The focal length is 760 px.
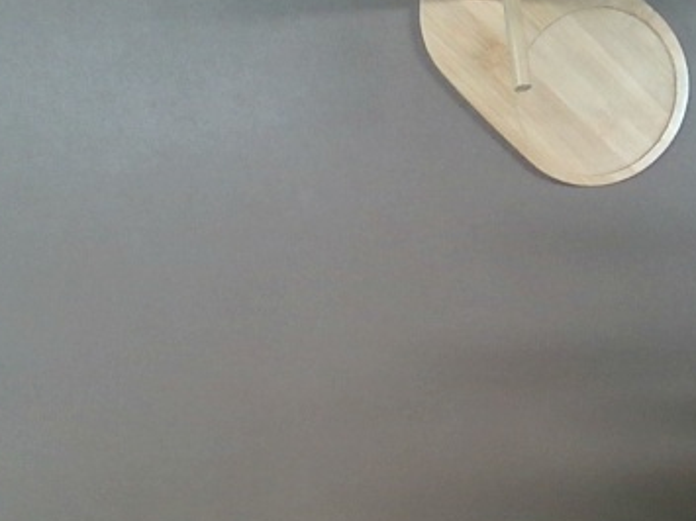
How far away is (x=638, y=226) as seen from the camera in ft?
1.919

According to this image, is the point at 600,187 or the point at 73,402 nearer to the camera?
the point at 600,187

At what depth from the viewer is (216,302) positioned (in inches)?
24.05

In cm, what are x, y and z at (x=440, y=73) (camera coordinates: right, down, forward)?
(6.9, -13.8, 57.8)

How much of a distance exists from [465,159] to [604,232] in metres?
0.123

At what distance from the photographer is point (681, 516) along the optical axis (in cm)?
61.6

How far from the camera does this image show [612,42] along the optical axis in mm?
558

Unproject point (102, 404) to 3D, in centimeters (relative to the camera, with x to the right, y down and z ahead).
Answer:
(-20.2, 12.0, 62.9)

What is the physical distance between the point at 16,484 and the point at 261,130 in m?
0.365

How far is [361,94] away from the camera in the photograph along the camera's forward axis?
584 mm

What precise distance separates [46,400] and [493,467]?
375 mm

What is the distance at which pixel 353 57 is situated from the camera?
580mm

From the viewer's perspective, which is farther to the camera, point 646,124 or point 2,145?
point 2,145

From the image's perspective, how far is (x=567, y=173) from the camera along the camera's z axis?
57.3 cm

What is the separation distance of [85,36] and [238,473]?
36.1cm

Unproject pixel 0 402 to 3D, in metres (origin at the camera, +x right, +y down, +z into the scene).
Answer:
(-0.287, 0.118, 0.633)

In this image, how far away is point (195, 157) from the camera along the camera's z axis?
596mm

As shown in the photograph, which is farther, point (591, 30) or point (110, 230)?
point (110, 230)

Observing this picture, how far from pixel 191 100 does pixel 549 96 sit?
0.267 m

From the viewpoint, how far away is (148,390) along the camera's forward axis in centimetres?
62.5

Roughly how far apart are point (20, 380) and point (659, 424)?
1.733ft
